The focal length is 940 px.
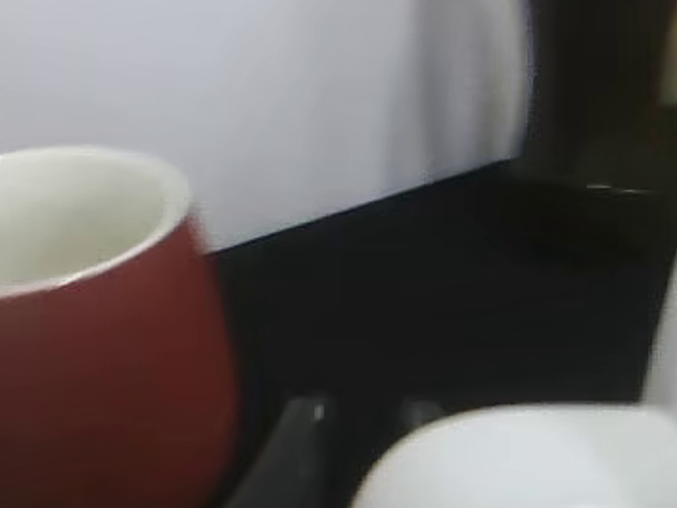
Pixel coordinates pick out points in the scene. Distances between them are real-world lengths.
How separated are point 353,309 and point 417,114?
0.114 m

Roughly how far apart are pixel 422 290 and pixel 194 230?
125mm

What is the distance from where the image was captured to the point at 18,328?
0.199 metres

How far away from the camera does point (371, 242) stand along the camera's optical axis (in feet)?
1.222

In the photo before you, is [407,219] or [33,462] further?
[407,219]

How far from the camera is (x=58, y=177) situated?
0.254m

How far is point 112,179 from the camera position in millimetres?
249

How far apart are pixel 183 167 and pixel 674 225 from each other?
7.53 inches

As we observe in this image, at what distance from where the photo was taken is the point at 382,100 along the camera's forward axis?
392 mm

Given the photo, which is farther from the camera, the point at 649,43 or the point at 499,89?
the point at 499,89

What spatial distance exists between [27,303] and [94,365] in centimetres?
2.0

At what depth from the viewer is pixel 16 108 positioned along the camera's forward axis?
0.315 m

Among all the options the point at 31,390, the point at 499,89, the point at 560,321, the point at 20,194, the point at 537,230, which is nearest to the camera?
the point at 31,390

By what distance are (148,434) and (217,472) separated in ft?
0.105

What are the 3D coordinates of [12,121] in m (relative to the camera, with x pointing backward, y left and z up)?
(-0.315, 0.109, 0.044)

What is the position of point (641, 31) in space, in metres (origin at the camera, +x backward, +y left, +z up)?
(-0.320, -0.103, 0.076)

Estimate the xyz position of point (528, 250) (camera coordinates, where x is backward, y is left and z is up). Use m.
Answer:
(-0.363, -0.073, 0.002)

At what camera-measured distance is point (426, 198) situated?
1.336 feet

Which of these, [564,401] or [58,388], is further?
[564,401]

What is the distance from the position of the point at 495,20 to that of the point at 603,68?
93mm

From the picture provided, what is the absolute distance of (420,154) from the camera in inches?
16.32

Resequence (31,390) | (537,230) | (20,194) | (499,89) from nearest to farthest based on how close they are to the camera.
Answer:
(31,390)
(20,194)
(537,230)
(499,89)

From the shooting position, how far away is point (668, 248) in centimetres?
36.0
